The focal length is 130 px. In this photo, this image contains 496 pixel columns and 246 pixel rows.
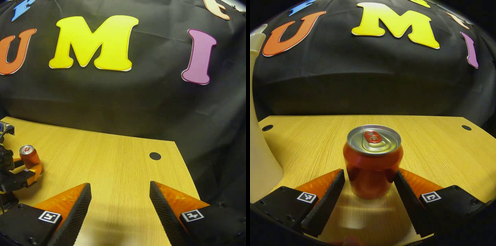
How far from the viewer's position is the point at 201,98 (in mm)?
509

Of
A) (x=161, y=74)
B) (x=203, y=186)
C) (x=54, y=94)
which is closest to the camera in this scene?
(x=161, y=74)

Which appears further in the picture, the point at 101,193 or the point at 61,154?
the point at 61,154

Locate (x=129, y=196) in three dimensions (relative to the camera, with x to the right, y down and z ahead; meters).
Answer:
(0.021, 0.267, 0.356)

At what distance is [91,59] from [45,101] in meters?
0.328

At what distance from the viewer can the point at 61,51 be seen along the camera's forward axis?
429 mm

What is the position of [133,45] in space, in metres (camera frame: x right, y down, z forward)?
(0.042, -0.342, 0.418)

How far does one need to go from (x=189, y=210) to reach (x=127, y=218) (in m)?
0.309

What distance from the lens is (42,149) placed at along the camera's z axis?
48.8 centimetres

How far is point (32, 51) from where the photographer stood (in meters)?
0.410

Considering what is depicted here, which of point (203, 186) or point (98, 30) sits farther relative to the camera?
point (203, 186)

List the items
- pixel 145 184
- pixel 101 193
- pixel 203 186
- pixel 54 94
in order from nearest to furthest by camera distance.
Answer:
pixel 101 193
pixel 145 184
pixel 54 94
pixel 203 186

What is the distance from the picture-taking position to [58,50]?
16.75 inches

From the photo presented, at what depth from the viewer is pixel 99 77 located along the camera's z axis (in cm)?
49.3

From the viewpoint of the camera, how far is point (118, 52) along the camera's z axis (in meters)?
0.435

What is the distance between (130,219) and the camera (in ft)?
0.899

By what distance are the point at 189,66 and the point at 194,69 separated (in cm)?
2.5

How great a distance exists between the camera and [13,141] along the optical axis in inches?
18.73

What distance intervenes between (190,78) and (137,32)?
0.300 meters

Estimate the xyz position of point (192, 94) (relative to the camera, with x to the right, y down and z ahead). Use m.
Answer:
(0.306, -0.143, 0.504)

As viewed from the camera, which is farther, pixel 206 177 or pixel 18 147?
pixel 206 177

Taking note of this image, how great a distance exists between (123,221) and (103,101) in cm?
51.8

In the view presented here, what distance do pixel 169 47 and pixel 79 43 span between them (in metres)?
0.361
